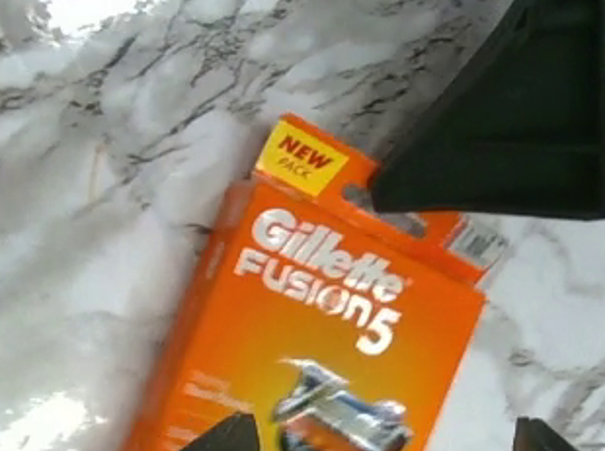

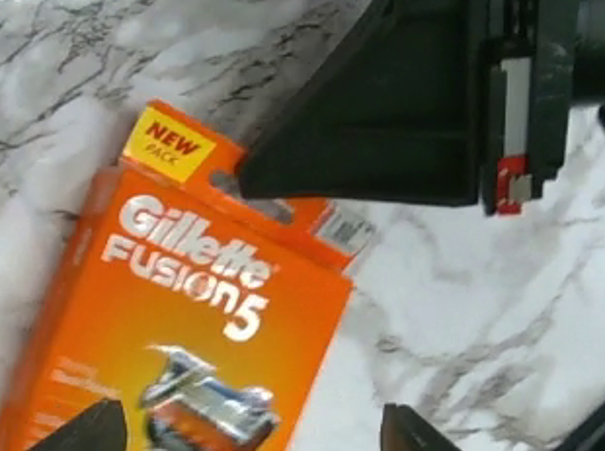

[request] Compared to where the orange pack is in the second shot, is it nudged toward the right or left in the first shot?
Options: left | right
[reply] right
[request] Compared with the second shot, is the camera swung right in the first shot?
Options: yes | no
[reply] no
